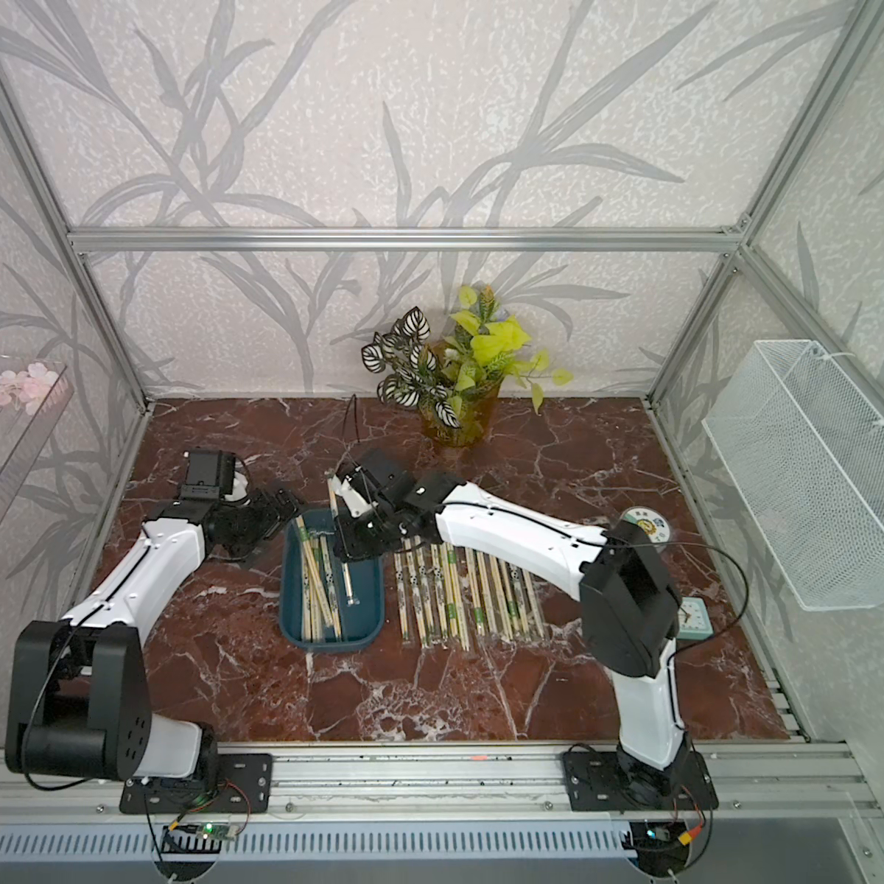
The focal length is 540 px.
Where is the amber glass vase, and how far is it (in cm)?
(474, 409), 118.3 cm
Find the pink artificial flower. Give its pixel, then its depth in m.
(27, 390), 0.779 m
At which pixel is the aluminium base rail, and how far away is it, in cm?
(748, 784), 76.0 cm
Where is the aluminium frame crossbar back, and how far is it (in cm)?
(85, 241), 94.4 cm
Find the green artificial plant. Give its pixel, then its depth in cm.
(479, 348), 97.8 cm
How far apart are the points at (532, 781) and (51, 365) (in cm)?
91.0
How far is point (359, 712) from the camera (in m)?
0.814
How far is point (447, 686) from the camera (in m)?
0.837
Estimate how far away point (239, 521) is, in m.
0.751
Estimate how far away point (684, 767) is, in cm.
75.7
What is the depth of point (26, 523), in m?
0.889
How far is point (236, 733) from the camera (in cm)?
79.5
